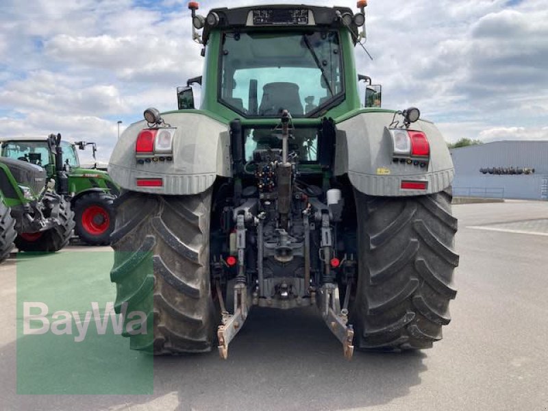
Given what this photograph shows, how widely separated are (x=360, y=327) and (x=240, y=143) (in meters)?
1.66

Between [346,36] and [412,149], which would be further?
[346,36]

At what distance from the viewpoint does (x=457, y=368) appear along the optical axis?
3395 mm

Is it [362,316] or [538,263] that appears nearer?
[362,316]

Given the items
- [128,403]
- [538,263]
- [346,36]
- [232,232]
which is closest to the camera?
[128,403]

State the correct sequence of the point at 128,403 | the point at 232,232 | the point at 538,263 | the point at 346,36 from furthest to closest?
the point at 538,263, the point at 346,36, the point at 232,232, the point at 128,403

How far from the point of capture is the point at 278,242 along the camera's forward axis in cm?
338

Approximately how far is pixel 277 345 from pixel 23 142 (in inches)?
404

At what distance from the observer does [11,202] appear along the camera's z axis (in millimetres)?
8586

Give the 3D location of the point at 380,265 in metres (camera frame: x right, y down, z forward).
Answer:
(0.70, 0.39, 3.07)

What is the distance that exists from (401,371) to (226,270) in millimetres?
1458

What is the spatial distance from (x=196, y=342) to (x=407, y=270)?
1482mm

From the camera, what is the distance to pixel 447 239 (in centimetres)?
312

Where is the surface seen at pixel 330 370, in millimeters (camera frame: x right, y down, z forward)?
(401, 1174, 3324)

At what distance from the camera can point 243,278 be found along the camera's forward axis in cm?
331

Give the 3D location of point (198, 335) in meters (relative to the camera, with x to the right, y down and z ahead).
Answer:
(-0.51, 0.87, 3.13)

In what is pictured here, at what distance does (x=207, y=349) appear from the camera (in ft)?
10.5

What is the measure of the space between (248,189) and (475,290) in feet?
12.0

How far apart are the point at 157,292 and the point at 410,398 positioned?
1.74m

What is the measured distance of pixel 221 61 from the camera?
4285 millimetres

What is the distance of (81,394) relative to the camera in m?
3.03

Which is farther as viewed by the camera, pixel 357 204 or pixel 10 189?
pixel 10 189

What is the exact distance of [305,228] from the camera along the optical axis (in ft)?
11.2
